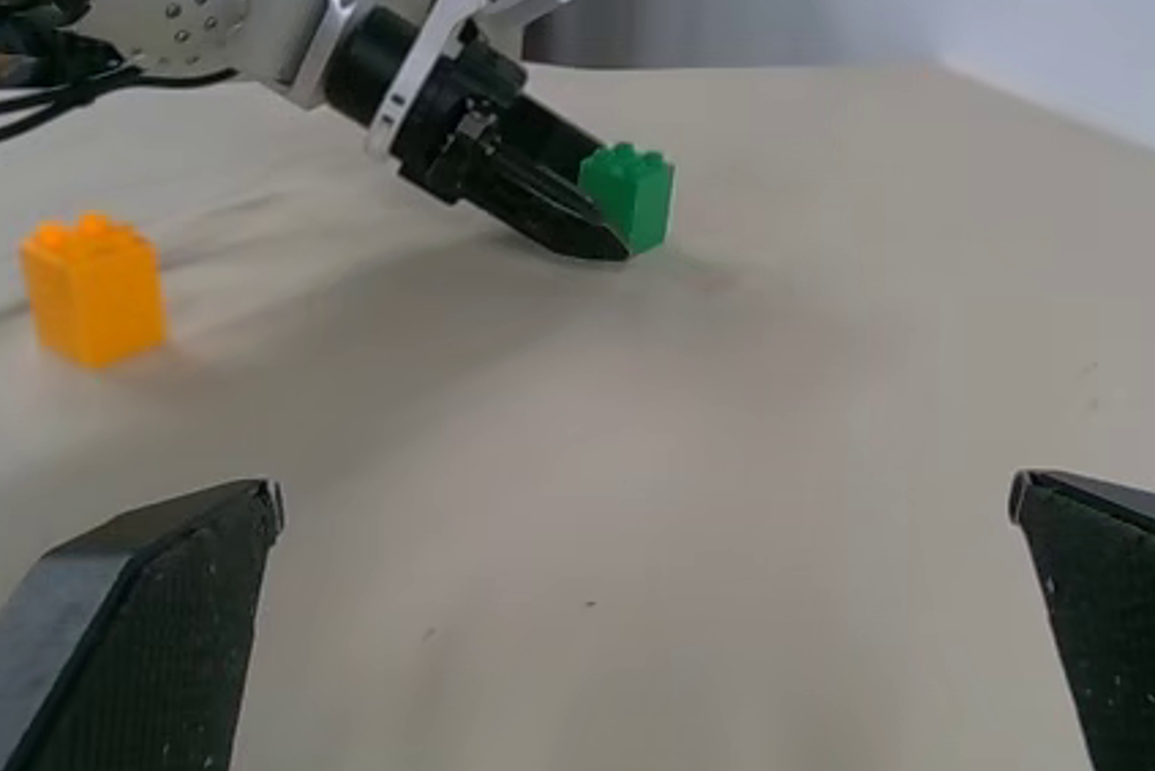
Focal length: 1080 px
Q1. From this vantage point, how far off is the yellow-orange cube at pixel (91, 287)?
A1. 34.7 centimeters

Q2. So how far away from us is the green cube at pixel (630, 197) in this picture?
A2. 46.2 centimeters

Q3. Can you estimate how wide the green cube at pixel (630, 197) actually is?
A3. 3.7 centimeters

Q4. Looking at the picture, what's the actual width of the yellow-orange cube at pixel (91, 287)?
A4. 4.2 centimeters

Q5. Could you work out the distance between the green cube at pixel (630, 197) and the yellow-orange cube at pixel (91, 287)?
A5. 21.9 centimeters

